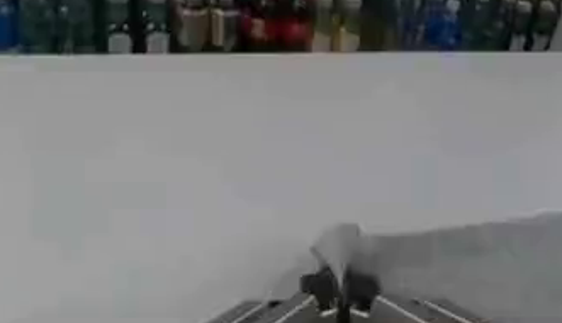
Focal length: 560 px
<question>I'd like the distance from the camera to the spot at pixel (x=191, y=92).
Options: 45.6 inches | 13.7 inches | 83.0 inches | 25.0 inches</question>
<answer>13.7 inches</answer>
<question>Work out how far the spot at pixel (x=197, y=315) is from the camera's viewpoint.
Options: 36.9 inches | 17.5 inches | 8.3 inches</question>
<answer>8.3 inches</answer>
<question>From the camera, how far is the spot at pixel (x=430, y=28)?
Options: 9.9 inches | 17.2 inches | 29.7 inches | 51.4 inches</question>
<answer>51.4 inches</answer>
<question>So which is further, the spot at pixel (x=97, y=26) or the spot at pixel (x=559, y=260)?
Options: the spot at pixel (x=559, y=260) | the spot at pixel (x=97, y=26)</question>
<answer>the spot at pixel (x=97, y=26)</answer>
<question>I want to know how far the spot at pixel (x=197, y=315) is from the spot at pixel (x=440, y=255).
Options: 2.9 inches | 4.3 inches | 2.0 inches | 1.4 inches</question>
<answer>4.3 inches</answer>
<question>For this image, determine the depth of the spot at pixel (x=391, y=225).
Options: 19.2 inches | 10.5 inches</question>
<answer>10.5 inches</answer>
